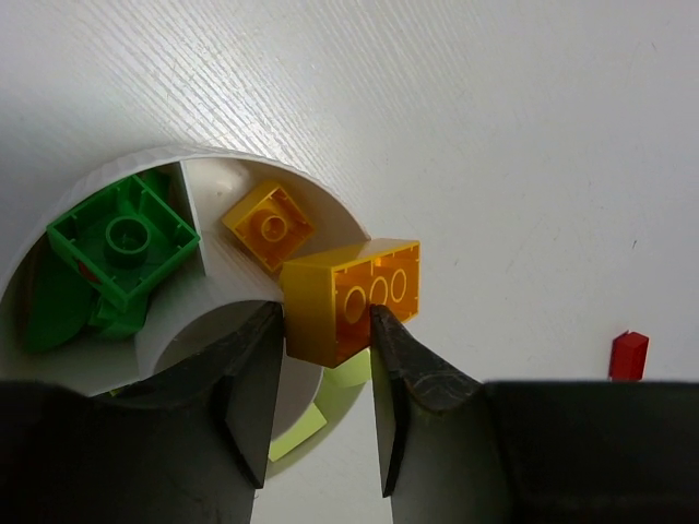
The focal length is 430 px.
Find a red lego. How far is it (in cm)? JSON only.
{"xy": [629, 348], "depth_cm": 49.7}
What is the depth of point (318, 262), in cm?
13.5
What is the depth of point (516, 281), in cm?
38.7
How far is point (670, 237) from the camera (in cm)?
49.7
